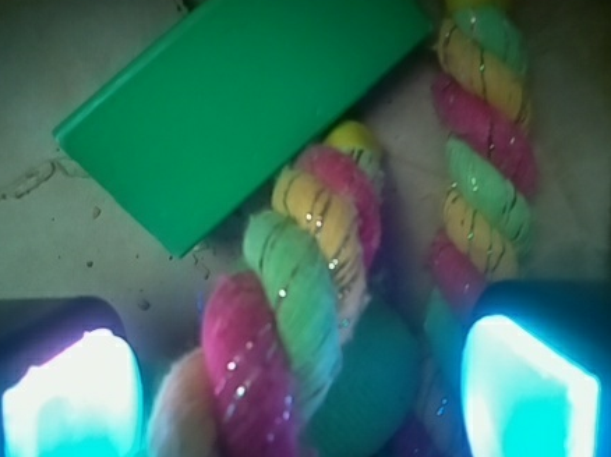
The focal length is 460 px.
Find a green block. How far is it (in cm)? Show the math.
Location: (251, 74)
Edge pixels: (193, 12), (306, 142)
Size in pixels = sqrt((306 - 193)^2 + (142 - 12)^2) = 172 px
Real size: about 2.8 cm
Distance = focal length * real size / size in pixels = 460 * 2.8 / 172 = 7.5 cm
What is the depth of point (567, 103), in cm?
9.1
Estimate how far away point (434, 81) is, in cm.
9.2
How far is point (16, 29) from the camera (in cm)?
9.7
